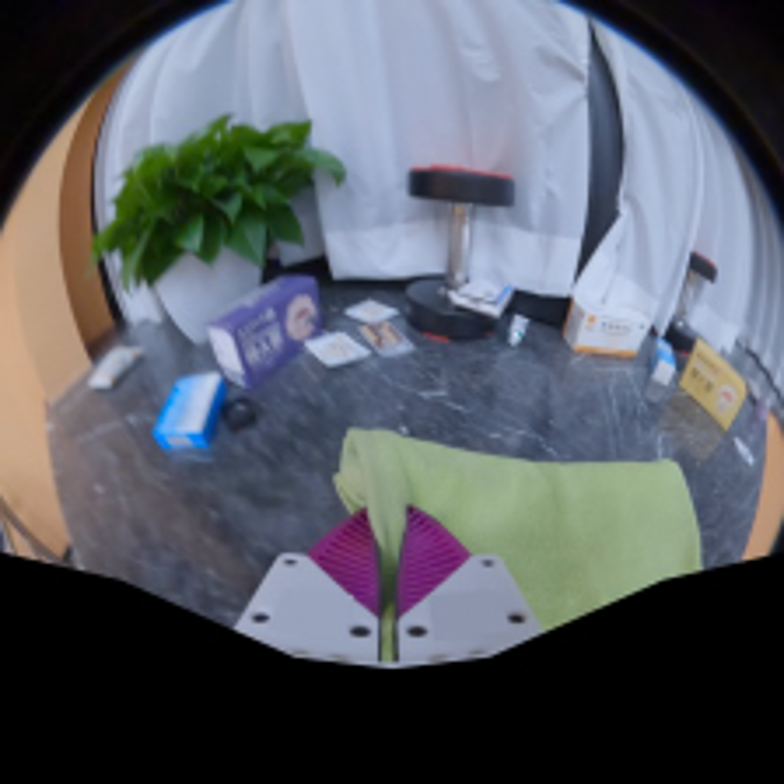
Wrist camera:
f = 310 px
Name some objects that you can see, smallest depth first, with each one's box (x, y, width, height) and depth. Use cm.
- potted green plant: [91, 116, 255, 227], 29.0 cm
- blue box: [154, 371, 74, 81], 31.0 cm
- black round object: [220, 399, 36, 31], 33.5 cm
- black round object: [410, 168, 104, 38], 34.2 cm
- purple box: [206, 276, 116, 112], 37.5 cm
- white and orange box: [564, 301, 87, 56], 43.2 cm
- small card: [304, 332, 67, 36], 44.6 cm
- black adjustable stool: [406, 164, 108, 176], 45.0 cm
- black round object: [406, 276, 91, 64], 45.4 cm
- small card: [360, 322, 53, 35], 47.4 cm
- small card: [346, 301, 53, 21], 54.8 cm

